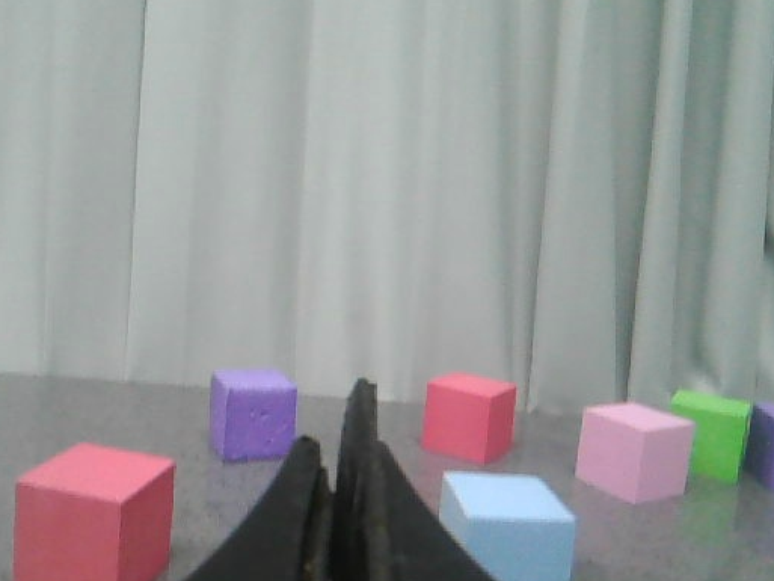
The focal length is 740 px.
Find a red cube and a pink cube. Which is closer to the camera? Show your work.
Red cube: pixel (468, 421), depth ≈ 64.0 cm
Pink cube: pixel (92, 527), depth ≈ 36.9 cm
Comparison: 36.9 < 64.0
Closer: pink cube
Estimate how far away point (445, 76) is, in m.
0.771
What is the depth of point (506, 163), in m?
0.792
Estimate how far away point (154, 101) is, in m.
0.774
